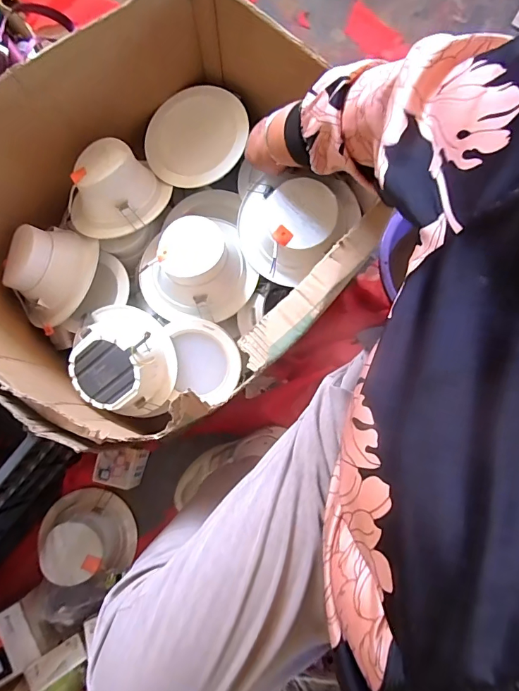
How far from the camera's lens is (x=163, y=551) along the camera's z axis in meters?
0.444

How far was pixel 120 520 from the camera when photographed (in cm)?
76.4

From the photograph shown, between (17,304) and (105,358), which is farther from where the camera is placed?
(17,304)

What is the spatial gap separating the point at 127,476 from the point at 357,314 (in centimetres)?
50.5

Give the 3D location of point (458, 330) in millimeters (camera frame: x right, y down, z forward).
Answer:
(100, -8, 215)

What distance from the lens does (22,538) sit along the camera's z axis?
2.591 feet

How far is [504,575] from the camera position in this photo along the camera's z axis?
17.9 centimetres

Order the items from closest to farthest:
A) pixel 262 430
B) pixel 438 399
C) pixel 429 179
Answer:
pixel 438 399 < pixel 429 179 < pixel 262 430

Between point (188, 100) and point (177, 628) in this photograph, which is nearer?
point (177, 628)

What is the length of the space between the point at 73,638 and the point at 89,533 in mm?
154

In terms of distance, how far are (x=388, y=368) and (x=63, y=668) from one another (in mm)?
693

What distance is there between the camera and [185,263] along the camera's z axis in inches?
23.16

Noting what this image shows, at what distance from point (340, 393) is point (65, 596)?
22.94 inches

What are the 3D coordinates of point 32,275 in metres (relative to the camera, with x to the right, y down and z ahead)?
(-0.342, -0.107, 0.620)

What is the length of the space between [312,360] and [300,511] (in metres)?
0.434

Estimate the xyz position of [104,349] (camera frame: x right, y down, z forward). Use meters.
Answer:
(-0.217, 0.005, 0.583)

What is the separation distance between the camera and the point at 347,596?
11.21 inches

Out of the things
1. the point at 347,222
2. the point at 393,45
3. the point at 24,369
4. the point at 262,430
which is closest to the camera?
the point at 24,369

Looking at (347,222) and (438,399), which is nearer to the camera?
(438,399)

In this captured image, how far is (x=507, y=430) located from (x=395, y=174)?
0.185 metres

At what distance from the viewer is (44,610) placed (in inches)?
25.52

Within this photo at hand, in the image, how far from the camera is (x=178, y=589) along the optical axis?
1.226 ft

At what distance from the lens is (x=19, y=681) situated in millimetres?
667
